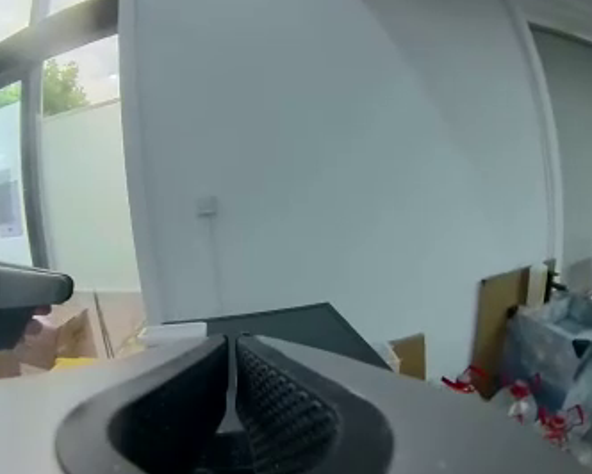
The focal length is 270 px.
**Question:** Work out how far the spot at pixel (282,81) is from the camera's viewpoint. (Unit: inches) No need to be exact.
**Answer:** Estimated at 44 in.

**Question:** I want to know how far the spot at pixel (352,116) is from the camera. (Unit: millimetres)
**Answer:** About 1182 mm.

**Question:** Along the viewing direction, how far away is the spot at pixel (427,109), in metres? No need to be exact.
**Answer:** 1.22 m from the camera.

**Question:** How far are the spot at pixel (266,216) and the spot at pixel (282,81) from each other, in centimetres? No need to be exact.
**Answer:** Around 64 cm, point to point.

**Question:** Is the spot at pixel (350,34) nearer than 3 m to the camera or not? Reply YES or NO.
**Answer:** YES

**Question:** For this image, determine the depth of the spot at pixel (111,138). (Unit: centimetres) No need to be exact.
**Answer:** I'd estimate 134 cm.

